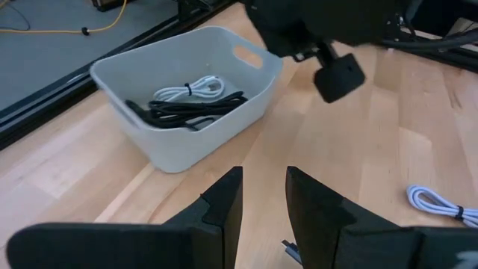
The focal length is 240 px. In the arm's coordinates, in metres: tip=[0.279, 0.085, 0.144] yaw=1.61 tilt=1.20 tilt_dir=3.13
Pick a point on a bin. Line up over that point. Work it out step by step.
Bin: pixel (187, 149)
Spot straight below the gripper: below the picture
Error right in the picture ≈ -0.054 m
Error up in the picture ≈ 0.118 m
Picture right, in the arm's axes = (cos(yaw), sin(yaw)) = (cos(1.61), sin(1.61)) = (-0.039, 0.999)
Picture up, in the arm's axes = (-sin(yaw), cos(yaw)) = (-0.999, -0.039)
Move = error right * picture right + error up * picture up = -0.054 * (-0.039, 0.999) + 0.118 * (-0.999, -0.039) = (-0.116, -0.059) m
Goal = tip + move = (0.279, 0.085) + (-0.116, -0.059) = (0.163, 0.026) m
Distance to move = sqrt((-0.116)^2 + (-0.059)^2) = 0.130 m
Lined up to begin with (within 0.02 m)? 0.130 >= 0.02, so no
